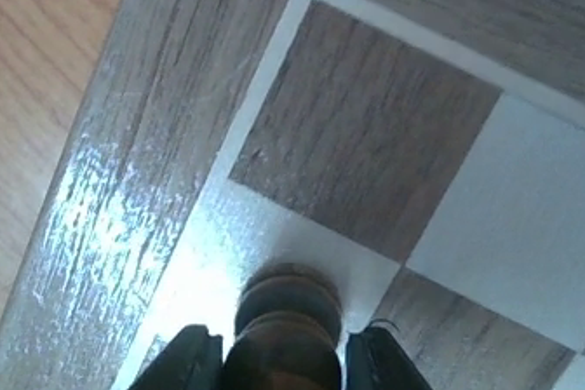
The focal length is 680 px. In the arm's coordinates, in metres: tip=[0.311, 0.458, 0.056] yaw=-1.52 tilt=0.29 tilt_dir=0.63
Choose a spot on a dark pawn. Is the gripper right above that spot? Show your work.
Dark pawn: at (279, 376)
Spot straight below the gripper: (290, 364)
Offset right in the image ≈ 0.000 m
Offset up in the image ≈ 0.005 m
Image right, in the arm's axes = (cos(yaw), sin(yaw)) = (cos(-1.52), sin(-1.52)) = (0.051, -0.999)
Image up, in the arm's axes = (-sin(yaw), cos(yaw)) = (0.999, 0.051)
Move = offset right × image right + offset up × image up = 0.000 × (0.051, -0.999) + 0.005 × (0.999, 0.051) = (0.005, 0.000) m
Target = tip + move = (0.311, 0.458) + (0.005, 0.000) = (0.316, 0.458) m
Distance to move = √(0.005² + 0.000²) = 0.005 m
Lined up (within 0.02 m)? 0.005 < 0.02, so yes
